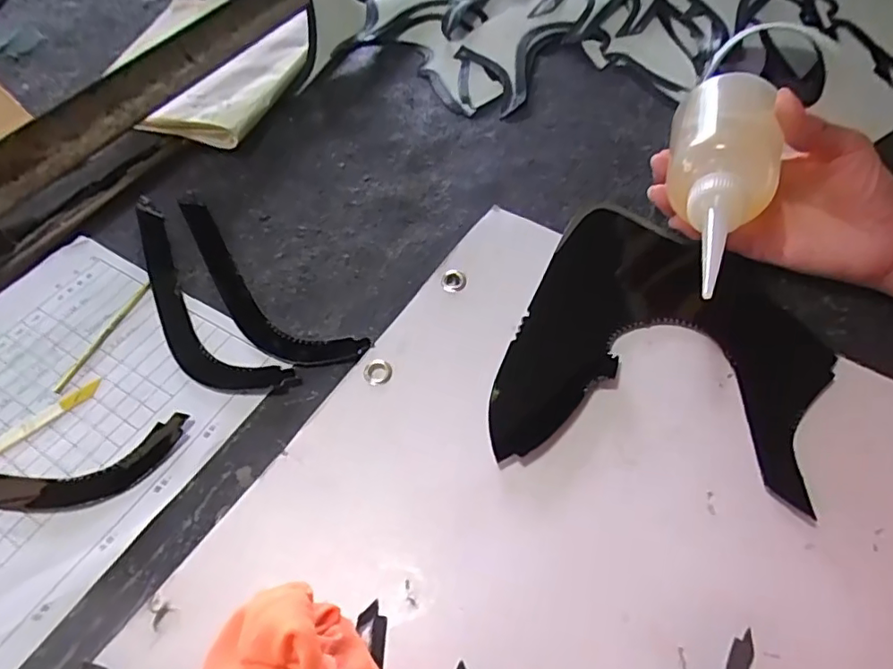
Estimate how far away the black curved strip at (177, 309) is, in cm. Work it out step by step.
Endpoints: (138, 202), (291, 382)
True span: about 15.5 cm
Span in the image = sqrt((291 - 138)^2 + (382 - 202)^2) = 236 px
Focal length: about 570 px
Depth = focal length * true span / span in the image = 570 * 15.5 / 236 = 37.4 cm
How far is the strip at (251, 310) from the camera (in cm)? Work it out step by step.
Endpoints: (178, 204), (362, 355)
True span: about 15.7 cm
Span in the image = sqrt((362 - 178)^2 + (355 - 204)^2) = 238 px
Depth = focal length * true span / span in the image = 570 * 15.7 / 238 = 37.6 cm
